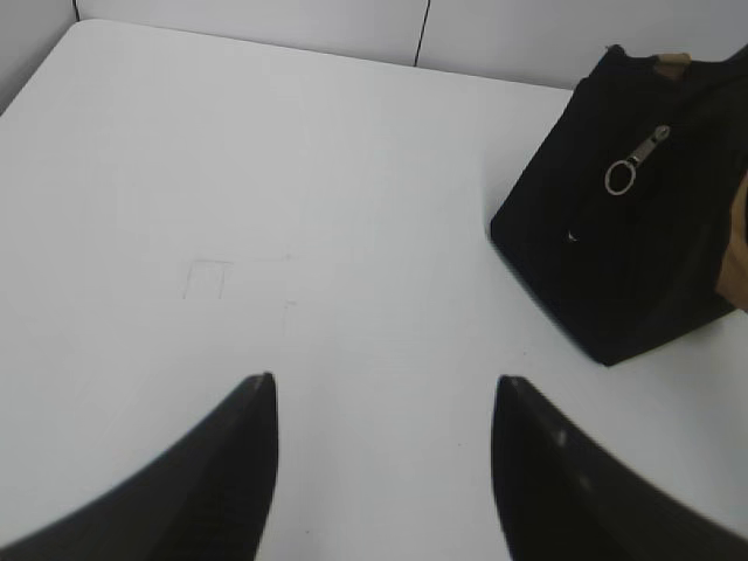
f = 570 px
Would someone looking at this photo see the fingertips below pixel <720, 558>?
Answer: No.
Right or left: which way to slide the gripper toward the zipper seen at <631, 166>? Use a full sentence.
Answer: The zipper seen at <631, 166> lies to the gripper's right.
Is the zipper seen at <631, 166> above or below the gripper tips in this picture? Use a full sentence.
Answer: The zipper seen at <631, 166> appears above the gripper tips in the picture.
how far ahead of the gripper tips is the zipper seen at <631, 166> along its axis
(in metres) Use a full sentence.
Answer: Along the gripper's pointing direction, the zipper seen at <631, 166> lies ahead of the fingertips by 0.232 meters.
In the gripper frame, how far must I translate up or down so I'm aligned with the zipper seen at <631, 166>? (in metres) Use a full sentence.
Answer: In gripper coordinates, the vertical delta from the gripper's pointing axis to the zipper seen at <631, 166> is 0.009 meters up.
